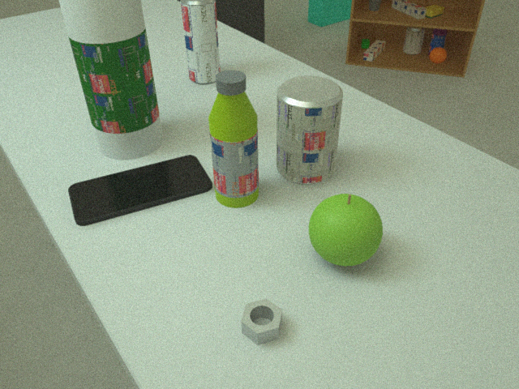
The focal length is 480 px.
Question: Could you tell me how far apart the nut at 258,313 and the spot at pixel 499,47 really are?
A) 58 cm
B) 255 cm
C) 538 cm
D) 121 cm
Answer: B)

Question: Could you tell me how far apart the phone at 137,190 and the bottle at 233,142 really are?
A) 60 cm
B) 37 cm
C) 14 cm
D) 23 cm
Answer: C)

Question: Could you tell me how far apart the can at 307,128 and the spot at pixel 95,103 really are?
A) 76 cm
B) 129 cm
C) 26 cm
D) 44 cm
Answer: C)

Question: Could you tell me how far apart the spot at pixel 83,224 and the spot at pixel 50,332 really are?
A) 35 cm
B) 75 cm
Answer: B)

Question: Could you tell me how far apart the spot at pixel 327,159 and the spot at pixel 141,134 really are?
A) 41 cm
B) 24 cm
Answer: B)

